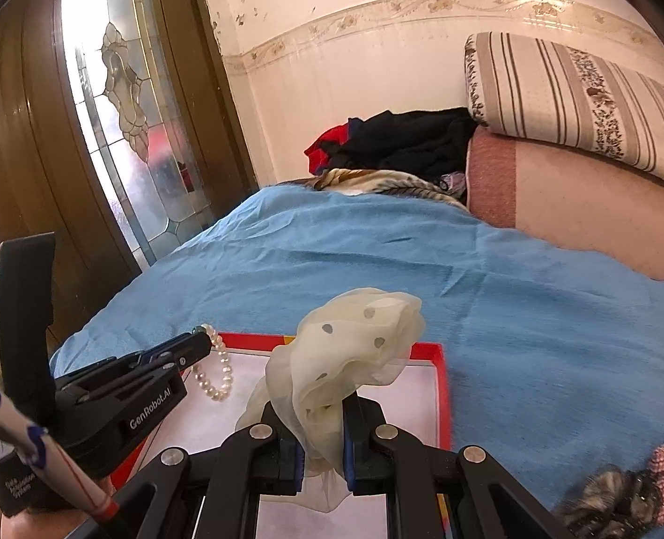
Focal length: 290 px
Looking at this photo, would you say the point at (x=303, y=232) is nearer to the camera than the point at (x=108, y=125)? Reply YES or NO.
YES
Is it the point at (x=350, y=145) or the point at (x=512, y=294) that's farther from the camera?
point at (x=350, y=145)
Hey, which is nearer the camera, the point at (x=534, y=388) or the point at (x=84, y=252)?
point at (x=534, y=388)
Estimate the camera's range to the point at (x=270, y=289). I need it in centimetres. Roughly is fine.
40
